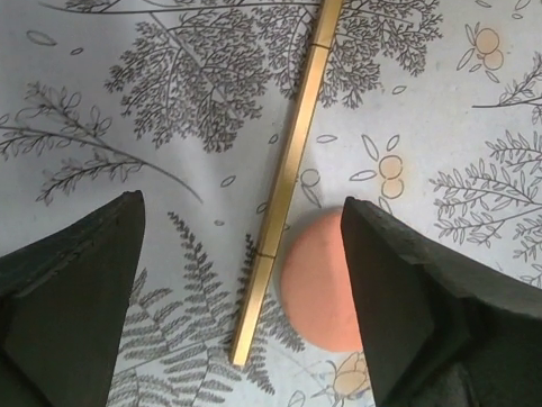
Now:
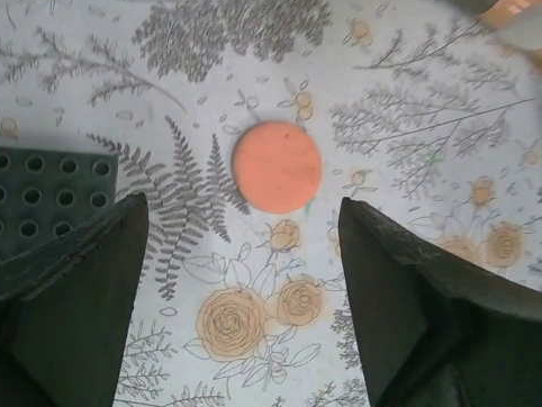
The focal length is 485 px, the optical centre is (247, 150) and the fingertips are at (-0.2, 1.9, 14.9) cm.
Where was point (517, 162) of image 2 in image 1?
out of view
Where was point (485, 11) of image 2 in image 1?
out of view
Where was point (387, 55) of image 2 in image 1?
[525, 83]
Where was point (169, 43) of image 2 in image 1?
[170, 87]
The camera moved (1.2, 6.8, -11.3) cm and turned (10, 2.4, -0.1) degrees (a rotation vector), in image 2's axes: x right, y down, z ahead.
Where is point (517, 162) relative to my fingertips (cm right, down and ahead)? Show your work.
Match in image 1: out of view, so can't triangulate
Depth ≈ 32.6 cm
Right of the camera ≈ 18.3 cm
Down from the camera ≈ 0.8 cm
Offset = (right, down, depth) - fingertips = (18.3, 0.8, 32.6) - (-0.2, 1.9, 14.9) = (18.5, -1.1, 17.7) cm
Would the fingertips close on that exact spot? no
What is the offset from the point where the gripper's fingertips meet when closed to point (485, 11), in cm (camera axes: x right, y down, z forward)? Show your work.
Match in image 1: out of view, so can't triangulate
Depth ≈ 30.7 cm
Right of the camera ≈ 15.2 cm
Down from the camera ≈ -8.9 cm
Offset = (right, down, depth) - fingertips = (15.2, -8.9, 30.7) - (-0.2, 1.9, 14.9) = (15.4, -10.8, 15.8) cm
Would the fingertips close on that exact spot? no
